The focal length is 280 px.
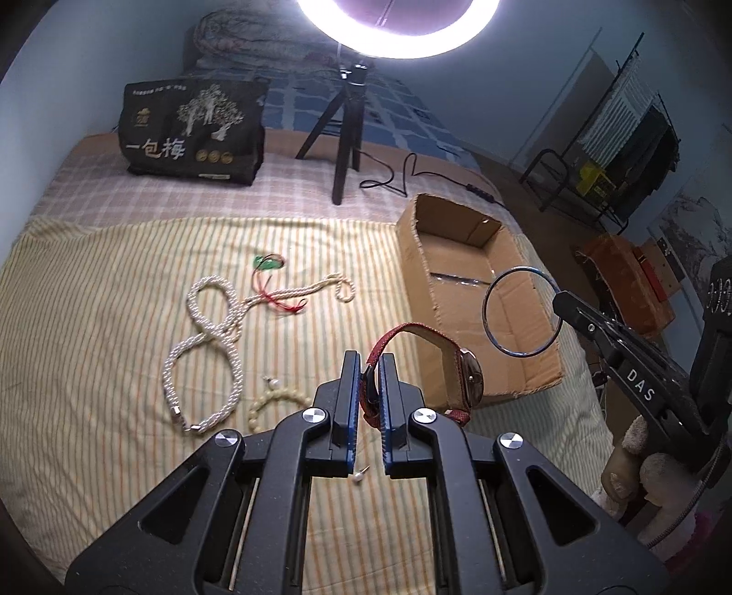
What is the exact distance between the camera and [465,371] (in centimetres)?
12.4

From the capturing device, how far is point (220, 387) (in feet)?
0.675

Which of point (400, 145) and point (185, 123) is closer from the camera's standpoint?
point (185, 123)

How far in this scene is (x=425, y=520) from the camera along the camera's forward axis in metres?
0.187

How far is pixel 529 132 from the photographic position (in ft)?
5.386

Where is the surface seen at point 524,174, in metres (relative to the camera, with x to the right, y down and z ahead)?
(1.161, -0.836, 1.715)

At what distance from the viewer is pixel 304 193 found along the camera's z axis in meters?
0.380

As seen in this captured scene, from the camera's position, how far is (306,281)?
0.295 m

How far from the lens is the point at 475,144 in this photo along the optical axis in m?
1.749

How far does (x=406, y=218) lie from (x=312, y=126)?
0.391 m

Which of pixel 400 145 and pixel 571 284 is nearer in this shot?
pixel 400 145

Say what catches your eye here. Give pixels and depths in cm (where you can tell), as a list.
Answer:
- striped cloth (92, 320)
- wristwatch (469, 382): 12.2 cm
- red-corded green pendant (268, 263): 29.1 cm
- bead bracelet (270, 402)
- cardboard box (414, 256): 29.7 cm
- loose pearl earring (358, 477)

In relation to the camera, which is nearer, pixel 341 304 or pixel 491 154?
pixel 341 304

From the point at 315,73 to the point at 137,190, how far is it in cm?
87.3

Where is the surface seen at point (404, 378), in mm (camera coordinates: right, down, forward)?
(37, 88, 266)

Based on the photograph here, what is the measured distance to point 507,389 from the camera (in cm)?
28.7

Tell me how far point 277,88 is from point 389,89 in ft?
1.838

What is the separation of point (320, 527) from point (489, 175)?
1.913 meters
